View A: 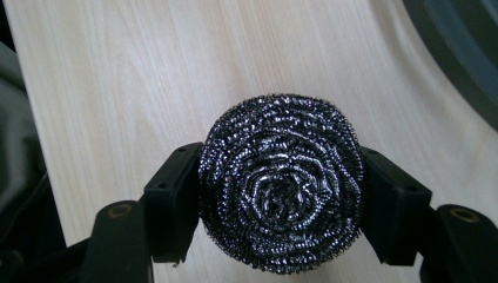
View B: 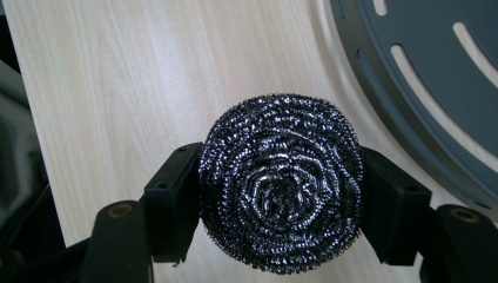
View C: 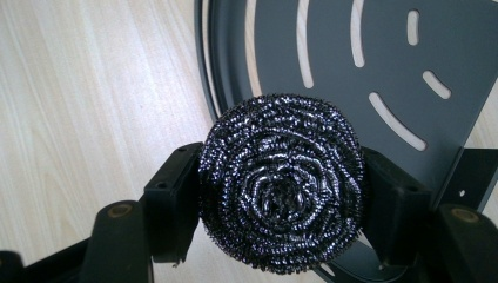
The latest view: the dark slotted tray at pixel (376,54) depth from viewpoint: 7.5 inches
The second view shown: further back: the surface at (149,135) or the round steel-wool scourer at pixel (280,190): the surface at (149,135)
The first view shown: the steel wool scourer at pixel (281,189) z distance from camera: 3.0 inches
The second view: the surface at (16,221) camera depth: 10.7 inches
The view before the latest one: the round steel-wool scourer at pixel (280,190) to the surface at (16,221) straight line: 13.0 inches
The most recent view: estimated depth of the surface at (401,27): 7.4 inches
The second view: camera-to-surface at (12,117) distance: 11.0 inches
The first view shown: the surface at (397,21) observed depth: 5.5 inches
